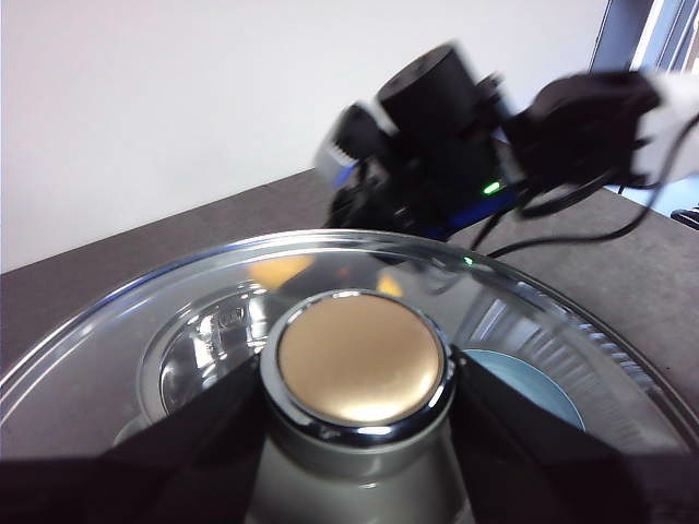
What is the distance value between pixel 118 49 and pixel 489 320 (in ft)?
2.38

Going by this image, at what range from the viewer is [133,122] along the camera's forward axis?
76.8cm

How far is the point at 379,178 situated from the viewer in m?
0.35

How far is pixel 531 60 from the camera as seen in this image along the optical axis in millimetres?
1342

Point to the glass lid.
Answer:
(165, 317)

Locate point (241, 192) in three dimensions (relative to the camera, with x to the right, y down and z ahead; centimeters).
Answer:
(-22.2, -13.4, 95.1)

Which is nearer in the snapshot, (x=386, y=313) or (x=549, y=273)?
(x=386, y=313)

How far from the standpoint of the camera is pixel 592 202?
966mm

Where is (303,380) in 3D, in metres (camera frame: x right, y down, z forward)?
(-0.011, 0.023, 0.098)

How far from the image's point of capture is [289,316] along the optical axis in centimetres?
11.2

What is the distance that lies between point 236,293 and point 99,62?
666 mm

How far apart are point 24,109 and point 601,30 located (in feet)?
5.04

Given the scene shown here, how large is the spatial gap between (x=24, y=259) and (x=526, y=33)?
3.988 ft

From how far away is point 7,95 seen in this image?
0.65m

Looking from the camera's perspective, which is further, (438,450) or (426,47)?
(426,47)

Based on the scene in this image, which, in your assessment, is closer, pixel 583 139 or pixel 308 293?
pixel 308 293

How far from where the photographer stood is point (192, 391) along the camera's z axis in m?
0.17

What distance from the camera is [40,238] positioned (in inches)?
30.17
